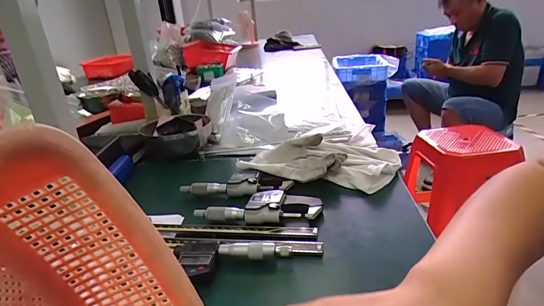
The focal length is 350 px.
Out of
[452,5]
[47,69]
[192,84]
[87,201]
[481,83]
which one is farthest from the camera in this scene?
[481,83]

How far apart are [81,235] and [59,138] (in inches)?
2.67

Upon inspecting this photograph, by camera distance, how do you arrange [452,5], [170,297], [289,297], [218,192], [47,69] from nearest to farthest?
[170,297], [289,297], [47,69], [218,192], [452,5]

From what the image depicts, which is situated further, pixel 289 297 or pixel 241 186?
pixel 241 186

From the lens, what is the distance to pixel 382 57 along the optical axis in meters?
2.019

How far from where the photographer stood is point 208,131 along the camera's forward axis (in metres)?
0.669

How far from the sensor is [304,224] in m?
0.419

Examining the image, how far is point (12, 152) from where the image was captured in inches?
6.69

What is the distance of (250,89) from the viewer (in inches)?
44.41

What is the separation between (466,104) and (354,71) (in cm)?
61.5

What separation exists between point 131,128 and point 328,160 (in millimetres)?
496

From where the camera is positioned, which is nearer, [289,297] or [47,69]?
[289,297]

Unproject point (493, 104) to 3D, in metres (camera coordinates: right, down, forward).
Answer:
(1.091, -0.237, 1.717)

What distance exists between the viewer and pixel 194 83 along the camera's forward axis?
1245 mm

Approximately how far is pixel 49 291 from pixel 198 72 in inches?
52.41

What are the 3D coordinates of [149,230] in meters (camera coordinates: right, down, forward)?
(-0.082, 0.051, 0.237)

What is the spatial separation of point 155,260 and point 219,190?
0.265 meters

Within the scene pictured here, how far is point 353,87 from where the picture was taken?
2085 millimetres

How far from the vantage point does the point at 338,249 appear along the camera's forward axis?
383mm

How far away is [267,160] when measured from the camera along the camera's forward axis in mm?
567

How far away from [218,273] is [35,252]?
0.179 metres

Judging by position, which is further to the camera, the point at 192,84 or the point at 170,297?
the point at 192,84

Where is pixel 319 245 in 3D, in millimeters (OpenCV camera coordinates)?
(51, 99, 376)
